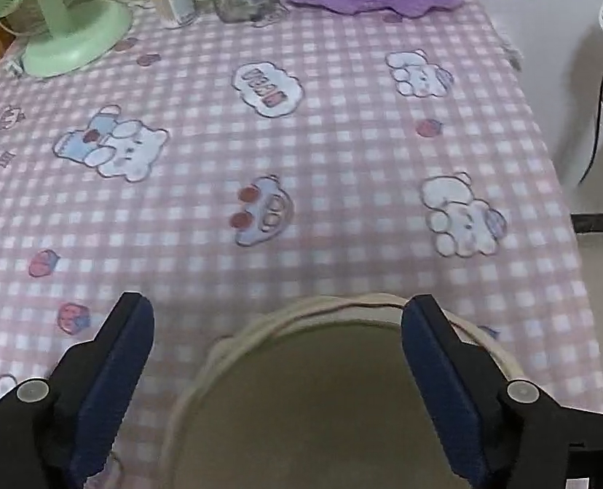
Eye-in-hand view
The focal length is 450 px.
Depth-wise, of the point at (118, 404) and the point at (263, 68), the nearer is the point at (118, 404).
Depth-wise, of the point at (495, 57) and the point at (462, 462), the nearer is the point at (462, 462).
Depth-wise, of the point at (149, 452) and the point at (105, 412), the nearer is the point at (105, 412).
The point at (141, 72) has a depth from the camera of 47 cm.
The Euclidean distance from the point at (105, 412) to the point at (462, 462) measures 7 cm.
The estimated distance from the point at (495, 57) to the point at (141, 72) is 41 cm.
